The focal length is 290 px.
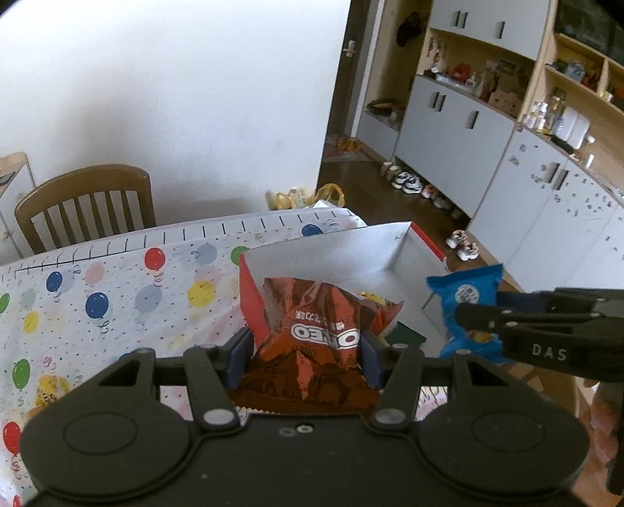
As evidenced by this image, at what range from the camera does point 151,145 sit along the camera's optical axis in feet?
3.006

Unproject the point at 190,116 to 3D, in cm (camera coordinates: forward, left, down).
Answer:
(90.7, 42.5, -55.0)

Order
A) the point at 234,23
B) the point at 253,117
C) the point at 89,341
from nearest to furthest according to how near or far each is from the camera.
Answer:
the point at 89,341
the point at 234,23
the point at 253,117

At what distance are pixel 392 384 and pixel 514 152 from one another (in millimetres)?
1944

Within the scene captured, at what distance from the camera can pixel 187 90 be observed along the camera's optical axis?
83.0cm

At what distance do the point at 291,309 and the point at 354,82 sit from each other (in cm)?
304.7

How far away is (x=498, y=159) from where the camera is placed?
4.877ft

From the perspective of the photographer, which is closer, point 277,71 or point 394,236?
point 394,236

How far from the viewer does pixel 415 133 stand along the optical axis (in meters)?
2.110

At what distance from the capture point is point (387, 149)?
2493mm

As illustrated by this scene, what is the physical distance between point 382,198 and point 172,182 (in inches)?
63.01

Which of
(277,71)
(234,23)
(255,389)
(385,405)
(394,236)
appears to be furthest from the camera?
(277,71)

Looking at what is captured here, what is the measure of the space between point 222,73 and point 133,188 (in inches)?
21.30

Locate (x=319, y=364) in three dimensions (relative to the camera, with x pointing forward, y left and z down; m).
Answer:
(0.125, -0.006, 0.044)

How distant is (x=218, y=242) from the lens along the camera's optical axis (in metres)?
0.495

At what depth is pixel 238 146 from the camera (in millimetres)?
1081

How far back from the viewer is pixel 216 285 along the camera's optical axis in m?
0.431

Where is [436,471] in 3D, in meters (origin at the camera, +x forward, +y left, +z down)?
(0.041, -0.025, 0.040)

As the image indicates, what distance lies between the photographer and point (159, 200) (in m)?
1.091

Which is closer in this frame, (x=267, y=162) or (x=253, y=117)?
(x=253, y=117)

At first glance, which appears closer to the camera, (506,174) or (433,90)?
(506,174)

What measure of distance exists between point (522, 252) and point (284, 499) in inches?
78.47

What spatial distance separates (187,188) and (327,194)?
65.4cm
